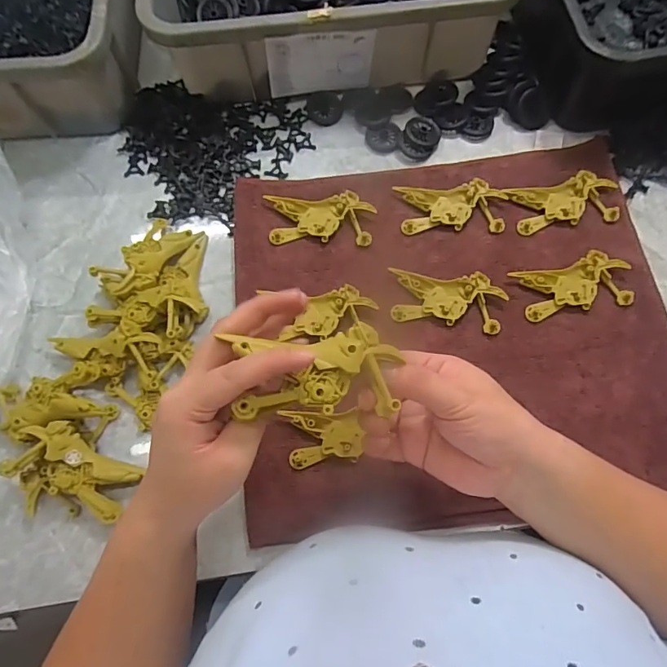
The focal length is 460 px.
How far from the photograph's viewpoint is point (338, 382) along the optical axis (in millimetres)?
261

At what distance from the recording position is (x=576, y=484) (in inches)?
10.78

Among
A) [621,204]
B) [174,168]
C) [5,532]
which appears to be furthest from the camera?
[174,168]

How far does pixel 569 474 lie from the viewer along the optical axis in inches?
10.66

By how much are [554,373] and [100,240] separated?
45.3 centimetres

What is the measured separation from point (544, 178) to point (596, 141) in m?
0.064

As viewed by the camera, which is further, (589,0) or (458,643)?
(589,0)

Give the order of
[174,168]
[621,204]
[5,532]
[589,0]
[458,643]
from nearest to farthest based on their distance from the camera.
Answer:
[458,643] → [5,532] → [621,204] → [174,168] → [589,0]

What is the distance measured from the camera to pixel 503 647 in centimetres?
21.4

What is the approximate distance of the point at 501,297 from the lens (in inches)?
16.32

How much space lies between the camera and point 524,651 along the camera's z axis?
21.2 cm

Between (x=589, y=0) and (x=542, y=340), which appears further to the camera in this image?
(x=589, y=0)

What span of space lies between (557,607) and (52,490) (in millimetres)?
370

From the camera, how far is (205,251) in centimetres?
46.3

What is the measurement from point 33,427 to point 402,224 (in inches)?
14.47

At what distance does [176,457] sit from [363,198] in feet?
1.036

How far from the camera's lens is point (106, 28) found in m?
0.445

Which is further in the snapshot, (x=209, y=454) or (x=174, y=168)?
(x=174, y=168)

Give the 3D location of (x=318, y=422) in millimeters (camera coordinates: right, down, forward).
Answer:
(-12, 76, 388)

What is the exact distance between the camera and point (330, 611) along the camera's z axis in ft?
0.805

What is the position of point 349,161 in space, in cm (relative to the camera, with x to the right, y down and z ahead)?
(1.7, -18.2, 49.4)

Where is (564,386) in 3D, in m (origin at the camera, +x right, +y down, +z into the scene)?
(0.203, 0.046, 0.395)

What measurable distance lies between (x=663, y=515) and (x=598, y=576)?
62 mm
